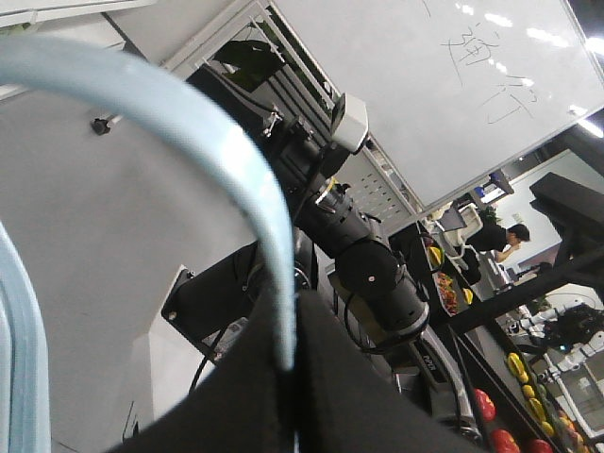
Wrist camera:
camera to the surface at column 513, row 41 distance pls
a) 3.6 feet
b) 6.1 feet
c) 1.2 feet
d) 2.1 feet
b) 6.1 feet
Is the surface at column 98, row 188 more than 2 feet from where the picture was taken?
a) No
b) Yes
b) Yes
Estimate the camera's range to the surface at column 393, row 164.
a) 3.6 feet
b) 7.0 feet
b) 7.0 feet
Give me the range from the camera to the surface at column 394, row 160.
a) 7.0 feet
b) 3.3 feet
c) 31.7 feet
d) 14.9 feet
a) 7.0 feet
